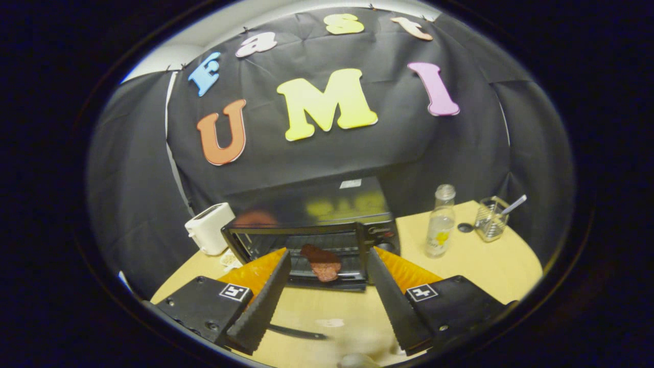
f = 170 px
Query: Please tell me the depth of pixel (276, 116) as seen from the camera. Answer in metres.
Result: I'd estimate 0.552 metres.
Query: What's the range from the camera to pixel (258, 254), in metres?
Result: Its depth is about 0.341 metres.
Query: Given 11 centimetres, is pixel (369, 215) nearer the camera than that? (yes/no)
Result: No.
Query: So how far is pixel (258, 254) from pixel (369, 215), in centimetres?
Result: I'd say 28.2 centimetres.
